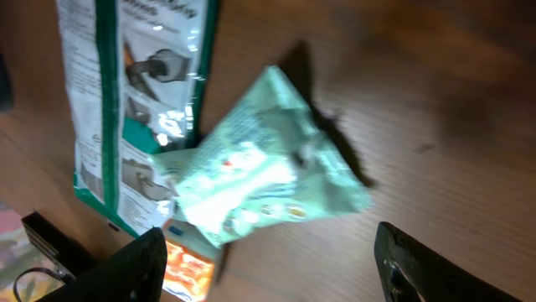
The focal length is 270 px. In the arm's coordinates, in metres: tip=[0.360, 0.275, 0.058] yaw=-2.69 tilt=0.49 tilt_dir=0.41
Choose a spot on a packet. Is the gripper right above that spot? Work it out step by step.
Packet: at (266, 175)
Where the gripper would land: (308, 191)
Offset right in the picture: about -0.019 m
Offset up in the picture: about 0.006 m
Picture right, in the arm's axes = (cos(yaw), sin(yaw)) = (cos(-2.69), sin(-2.69)) = (-0.900, -0.436)
Picture up, in the arm's axes = (-sin(yaw), cos(yaw)) = (0.436, -0.900)
Move = offset right * picture right + offset up * picture up = -0.019 * (-0.900, -0.436) + 0.006 * (0.436, -0.900) = (0.020, 0.003) m
Goal = tip + move = (0.360, 0.275) + (0.020, 0.003) = (0.380, 0.278) m
Length of the move = sqrt(0.020^2 + 0.003^2) = 0.02022 m
Lined up (within 0.02 m)? 0.02022 >= 0.02, so no
